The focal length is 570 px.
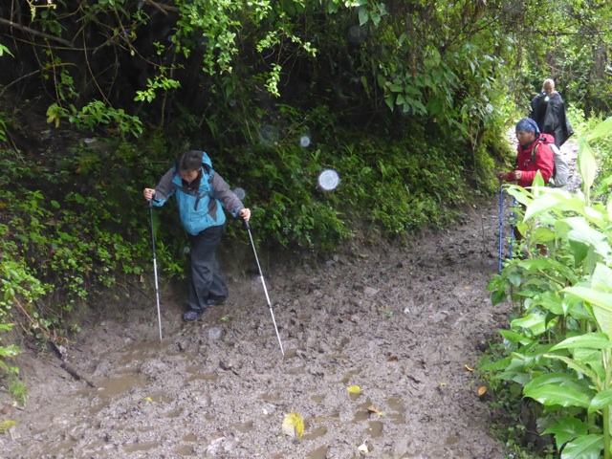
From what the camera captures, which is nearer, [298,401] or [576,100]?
[298,401]

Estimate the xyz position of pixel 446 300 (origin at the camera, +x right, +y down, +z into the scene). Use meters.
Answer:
(1.73, 0.88, 7.08)

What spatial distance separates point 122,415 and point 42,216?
2.63m

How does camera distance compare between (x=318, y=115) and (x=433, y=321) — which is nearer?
(x=433, y=321)

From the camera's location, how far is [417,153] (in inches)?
454

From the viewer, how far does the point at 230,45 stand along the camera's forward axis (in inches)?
283

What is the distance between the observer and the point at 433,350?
589 centimetres

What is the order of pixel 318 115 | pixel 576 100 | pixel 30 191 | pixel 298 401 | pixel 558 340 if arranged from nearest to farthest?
pixel 558 340 < pixel 298 401 < pixel 30 191 < pixel 318 115 < pixel 576 100

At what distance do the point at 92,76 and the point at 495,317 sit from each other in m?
5.91

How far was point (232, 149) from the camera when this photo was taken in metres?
8.38

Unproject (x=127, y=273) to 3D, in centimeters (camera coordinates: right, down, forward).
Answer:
(-204, 50, 657)

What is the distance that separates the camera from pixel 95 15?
6680 mm

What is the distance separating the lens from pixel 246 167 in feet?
27.3

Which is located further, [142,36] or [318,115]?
[318,115]

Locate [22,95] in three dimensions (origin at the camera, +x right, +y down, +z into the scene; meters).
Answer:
(-3.90, -1.85, 7.88)

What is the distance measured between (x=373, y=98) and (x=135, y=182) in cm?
521

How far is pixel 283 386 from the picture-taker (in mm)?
5316

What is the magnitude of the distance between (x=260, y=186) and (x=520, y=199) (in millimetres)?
5333

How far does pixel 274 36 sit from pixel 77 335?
12.1 ft

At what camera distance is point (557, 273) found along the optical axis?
14.1ft

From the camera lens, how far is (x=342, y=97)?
10.5 metres

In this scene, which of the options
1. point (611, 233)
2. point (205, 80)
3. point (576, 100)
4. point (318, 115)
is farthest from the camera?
point (576, 100)

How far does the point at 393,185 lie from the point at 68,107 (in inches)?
217
